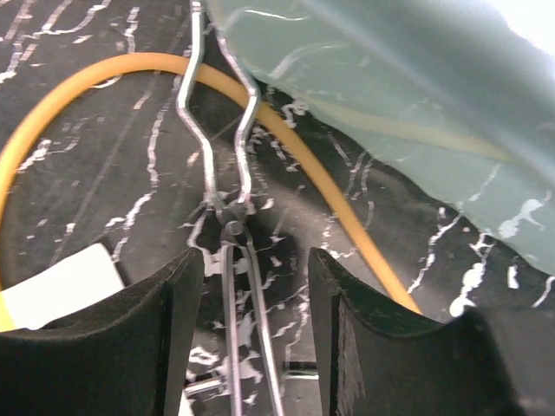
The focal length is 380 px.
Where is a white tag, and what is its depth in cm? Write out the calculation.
Location: (81, 281)
Edges: (11, 315), (113, 264)
Size in the image = sqrt((113 - 11)^2 + (315 - 264)^2) = 114 px
Real size ≈ 5.0 cm
Distance = focal length * real size / size in the image = 380 * 5.0 / 114 = 16.7 cm
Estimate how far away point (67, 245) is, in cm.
16.8
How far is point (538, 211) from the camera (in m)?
0.17
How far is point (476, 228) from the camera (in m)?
0.18
